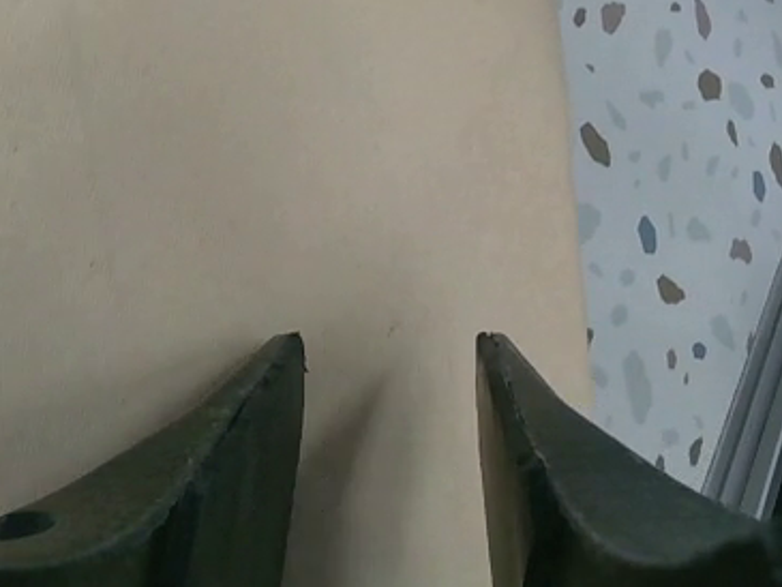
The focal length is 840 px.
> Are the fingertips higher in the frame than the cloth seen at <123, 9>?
No.
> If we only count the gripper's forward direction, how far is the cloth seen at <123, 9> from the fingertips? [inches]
1.6 in ahead.
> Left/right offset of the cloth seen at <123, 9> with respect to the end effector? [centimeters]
From here, 4.5 cm to the left.
